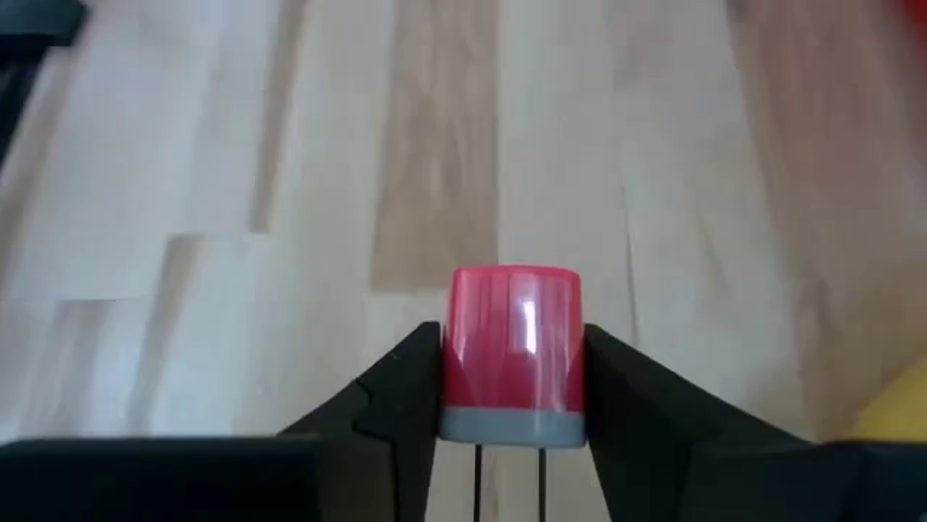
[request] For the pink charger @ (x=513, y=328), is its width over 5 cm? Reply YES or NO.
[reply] NO
